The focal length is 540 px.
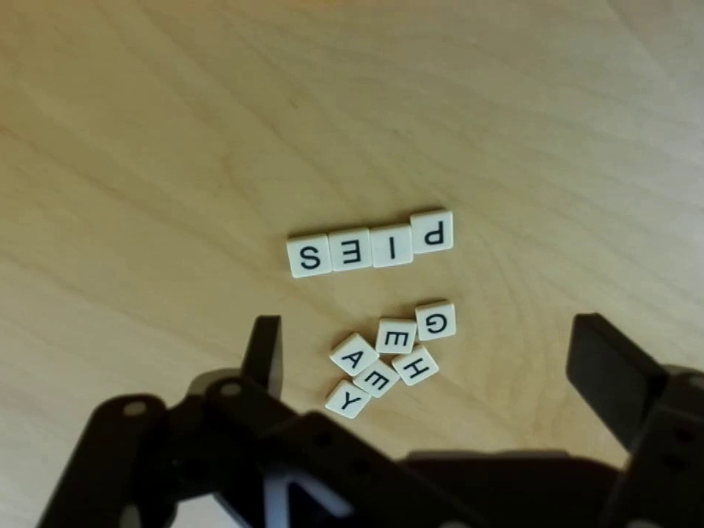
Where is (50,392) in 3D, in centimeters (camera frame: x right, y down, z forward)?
(-15.1, 6.4, 26.2)

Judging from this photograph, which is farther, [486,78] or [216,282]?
[216,282]

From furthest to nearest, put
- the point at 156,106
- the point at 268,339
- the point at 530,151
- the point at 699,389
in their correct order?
the point at 530,151
the point at 156,106
the point at 268,339
the point at 699,389

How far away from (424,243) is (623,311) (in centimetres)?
11.7

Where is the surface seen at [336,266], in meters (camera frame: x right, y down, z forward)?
(-0.007, 0.001, 0.248)

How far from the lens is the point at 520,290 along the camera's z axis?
27.0 cm

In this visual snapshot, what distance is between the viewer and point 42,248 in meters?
0.228

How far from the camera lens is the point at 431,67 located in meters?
0.215

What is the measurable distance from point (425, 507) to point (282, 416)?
1.50 inches

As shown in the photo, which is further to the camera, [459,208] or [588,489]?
[459,208]

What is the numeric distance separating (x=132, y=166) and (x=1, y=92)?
0.053 metres

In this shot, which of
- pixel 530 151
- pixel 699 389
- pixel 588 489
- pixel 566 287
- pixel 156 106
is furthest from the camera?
pixel 566 287

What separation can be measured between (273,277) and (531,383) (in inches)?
6.11

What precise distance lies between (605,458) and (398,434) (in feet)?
0.437

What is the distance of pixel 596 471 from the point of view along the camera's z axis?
9.4 cm

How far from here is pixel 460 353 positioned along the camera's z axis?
0.284 metres

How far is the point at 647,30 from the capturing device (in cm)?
21.9

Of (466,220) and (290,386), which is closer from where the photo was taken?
(466,220)

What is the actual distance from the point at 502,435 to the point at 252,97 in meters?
0.233

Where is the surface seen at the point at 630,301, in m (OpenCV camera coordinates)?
(0.141, 0.019, 0.281)

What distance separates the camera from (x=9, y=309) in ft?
0.785

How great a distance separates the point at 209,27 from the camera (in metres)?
0.197

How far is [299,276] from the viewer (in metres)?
0.248
